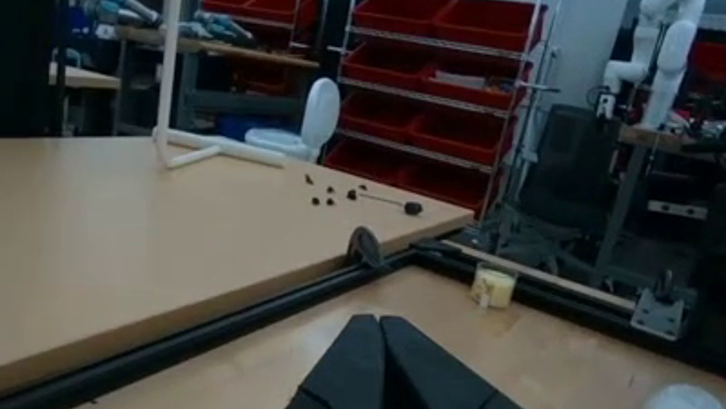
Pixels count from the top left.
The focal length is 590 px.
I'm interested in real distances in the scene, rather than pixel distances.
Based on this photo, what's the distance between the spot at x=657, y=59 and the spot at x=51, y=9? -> 1998 millimeters
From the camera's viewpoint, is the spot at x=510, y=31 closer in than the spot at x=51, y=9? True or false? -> false
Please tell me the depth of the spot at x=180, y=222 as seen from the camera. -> 769 millimeters
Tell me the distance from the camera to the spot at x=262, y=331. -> 532 millimeters
